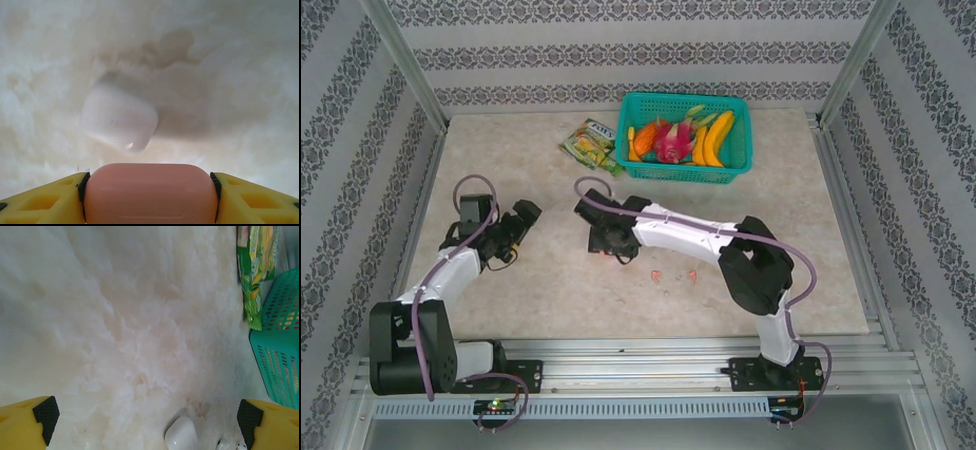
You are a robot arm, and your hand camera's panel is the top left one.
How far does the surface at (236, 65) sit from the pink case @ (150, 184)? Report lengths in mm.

107

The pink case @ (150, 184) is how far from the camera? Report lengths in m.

0.072

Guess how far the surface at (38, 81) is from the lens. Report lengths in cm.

16.7

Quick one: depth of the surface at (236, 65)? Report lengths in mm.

132

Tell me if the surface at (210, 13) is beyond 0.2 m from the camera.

no

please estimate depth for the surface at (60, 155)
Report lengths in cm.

17.3

